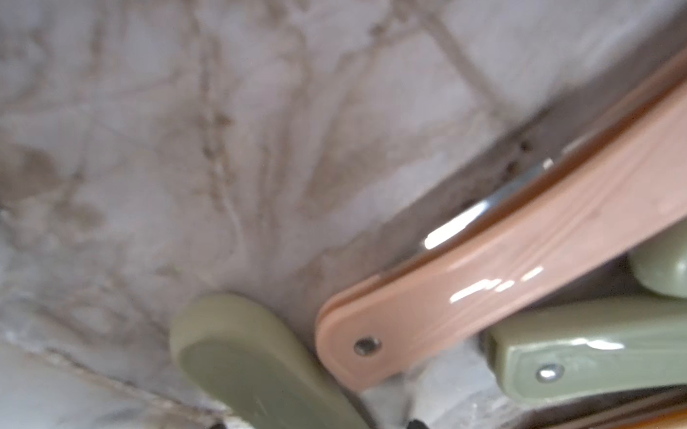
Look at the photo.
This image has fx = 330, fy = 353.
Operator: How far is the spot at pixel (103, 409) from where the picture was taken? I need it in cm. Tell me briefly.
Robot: 7 cm or so.
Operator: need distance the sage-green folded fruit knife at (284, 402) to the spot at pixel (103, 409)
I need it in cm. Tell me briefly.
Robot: Around 5 cm.
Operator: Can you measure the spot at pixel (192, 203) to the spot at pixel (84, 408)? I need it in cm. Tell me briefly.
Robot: Roughly 6 cm.
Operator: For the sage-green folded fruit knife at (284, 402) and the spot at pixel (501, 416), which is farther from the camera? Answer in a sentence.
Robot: The more distant is the spot at pixel (501, 416).
